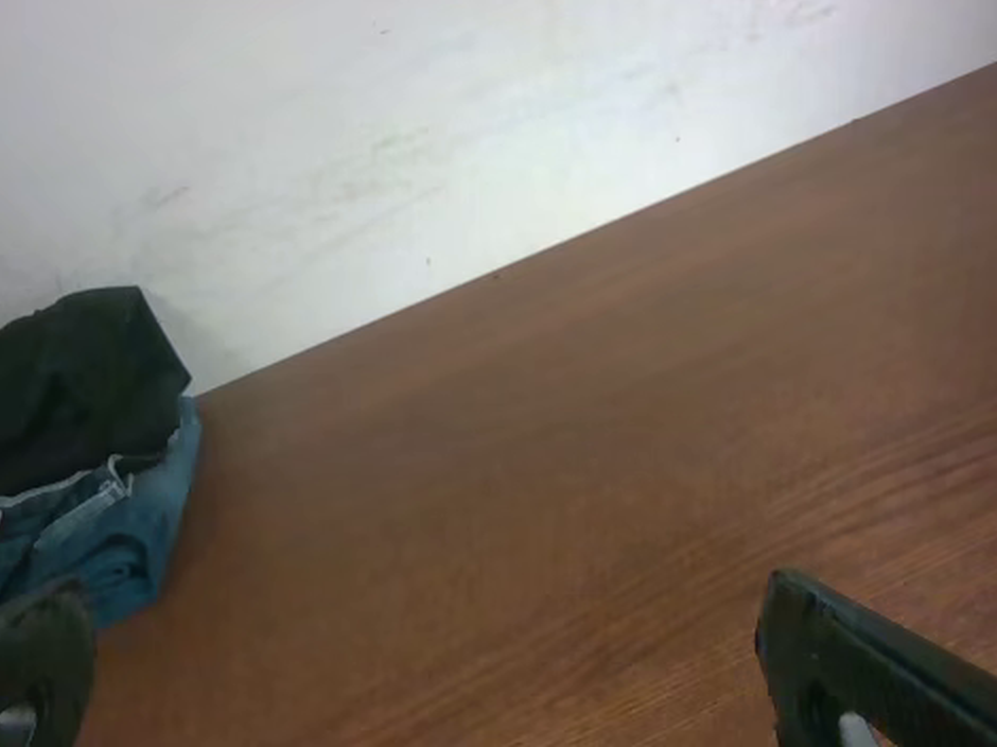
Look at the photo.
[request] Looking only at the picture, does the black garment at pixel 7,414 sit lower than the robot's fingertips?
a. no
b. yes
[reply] a.
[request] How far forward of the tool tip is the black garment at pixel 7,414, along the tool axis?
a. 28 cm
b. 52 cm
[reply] a.
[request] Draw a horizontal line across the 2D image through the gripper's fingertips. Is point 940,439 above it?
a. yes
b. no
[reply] a.
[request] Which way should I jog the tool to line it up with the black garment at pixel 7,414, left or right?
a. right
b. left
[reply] b.
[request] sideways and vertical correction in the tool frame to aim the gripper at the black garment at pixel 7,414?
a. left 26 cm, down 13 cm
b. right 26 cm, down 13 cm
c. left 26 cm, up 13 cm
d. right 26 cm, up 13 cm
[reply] a.
